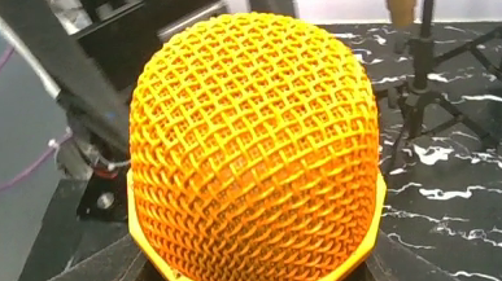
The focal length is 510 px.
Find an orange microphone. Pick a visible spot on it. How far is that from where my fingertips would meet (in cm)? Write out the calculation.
Where the fingertips would meet: at (258, 210), depth ≈ 14.9 cm
Orange microphone: at (256, 183), depth ≈ 7.6 cm
Ahead = object depth - fingertip depth = 7.6 - 14.9 = -7.3 cm
Right of the fingertips ≈ 0.0 cm
Down from the fingertips ≈ -1.4 cm
Distance = √(ahead² + right² + down²) = √((-7.3)² + 0.0² + (-1.4)²) = 7.4 cm
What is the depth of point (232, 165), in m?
0.08
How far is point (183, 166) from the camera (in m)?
0.08
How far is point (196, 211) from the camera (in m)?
0.08
